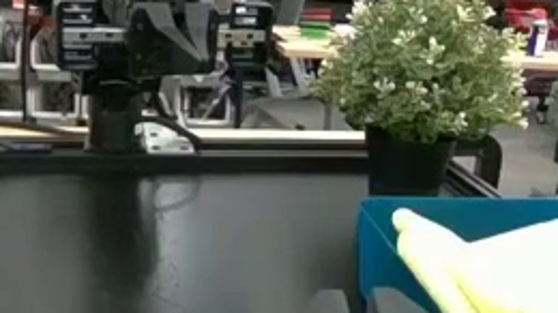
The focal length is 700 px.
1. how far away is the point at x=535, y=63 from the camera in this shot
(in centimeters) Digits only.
242.1
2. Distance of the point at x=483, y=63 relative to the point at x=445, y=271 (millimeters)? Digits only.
279
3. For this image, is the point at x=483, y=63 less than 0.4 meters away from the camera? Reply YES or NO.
NO
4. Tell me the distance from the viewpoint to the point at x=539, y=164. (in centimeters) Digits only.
342.8
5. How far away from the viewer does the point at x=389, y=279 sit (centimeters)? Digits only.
43.6
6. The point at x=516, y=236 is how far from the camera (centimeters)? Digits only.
44.8
